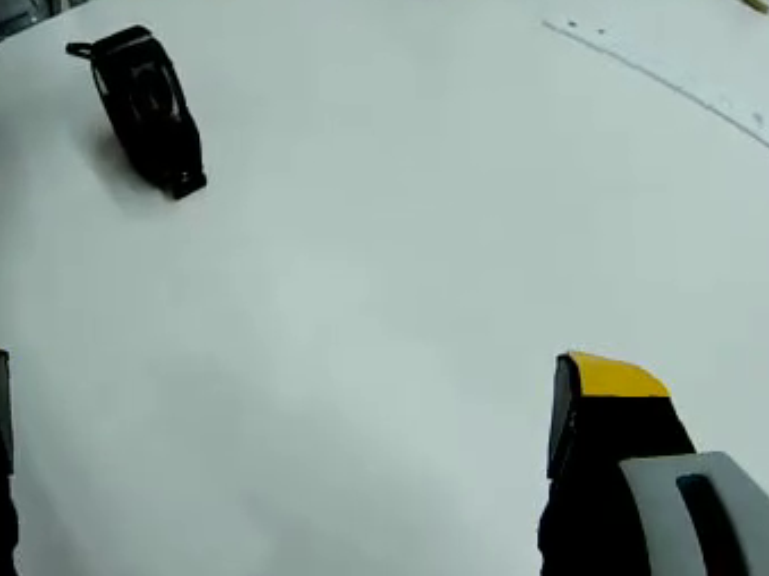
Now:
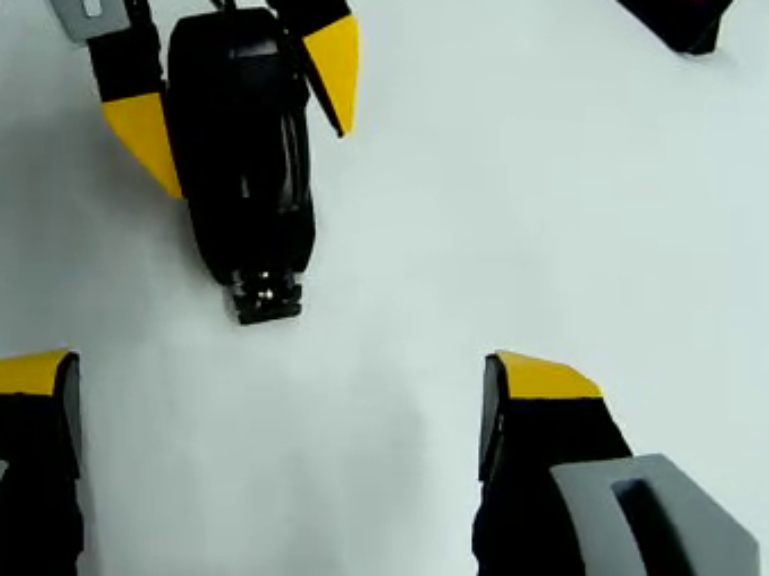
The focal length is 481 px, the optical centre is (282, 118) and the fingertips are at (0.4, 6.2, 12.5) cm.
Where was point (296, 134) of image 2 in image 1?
[171, 76]
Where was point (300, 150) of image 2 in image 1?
[176, 84]
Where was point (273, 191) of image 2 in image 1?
[167, 108]
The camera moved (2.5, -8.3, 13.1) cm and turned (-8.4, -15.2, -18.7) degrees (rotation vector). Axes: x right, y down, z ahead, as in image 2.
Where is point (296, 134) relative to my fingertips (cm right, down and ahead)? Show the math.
Match in image 1: (171, 76)
Lens distortion: small
Without the rotation = (171, 76) rotated by (8.4, 15.2, 18.7) degrees = (328, -7)
Disparity in y = -7 - 134 = -141 px
Pixels from centre = -7 - 118 = -125 px
Depth = (focal length * move down - pixels from centre * move ahead) / disparity = (481 * (-8.3) - (-125) * 13.1) / (-141) = (-3992.3 - (-1637.5)) / (-141) = -2354.8 / (-141) = 16.7 cm
Right of the camera = (x - centre x) * depth / focal length = (296 - 282) * 16.7 / 481 = 0.5 cm
Down from the camera = (y - centre y) * depth / focal length = (134 - 118) * 16.7 / 481 = 0.6 cm
Offset = (right, down, depth) - fingertips = (0.5, 0.6, 16.7) - (0.4, 6.2, 12.5) = (0.1, -5.6, 4.2) cm
Is that point where the fingertips would close? no
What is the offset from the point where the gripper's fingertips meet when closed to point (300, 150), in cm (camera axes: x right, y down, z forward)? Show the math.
Match in image 1: (176, 84)
Lens distortion: small
Without the rotation = (176, 84) rotated by (8.4, 15.2, 18.7) degrees = (330, 2)
Disparity in y = 2 - 150 = -148 px
Pixels from centre = 2 - 118 = -116 px
Depth = (focal length * move down - pixels from centre * move ahead) / disparity = (481 * (-8.3) - (-116) * 13.1) / (-148) = (-3992.3 - (-1519.6)) / (-148) = -2472.7 / (-148) = 16.7 cm
Right of the camera = (x - centre x) * depth / focal length = (300 - 282) * 16.7 / 481 = 0.6 cm
Down from the camera = (y - centre y) * depth / focal length = (150 - 118) * 16.7 / 481 = 1.1 cm
Offset = (right, down, depth) - fingertips = (0.6, 1.1, 16.7) - (0.4, 6.2, 12.5) = (0.2, -5.1, 4.2) cm
Is that point where the fingertips would close? no
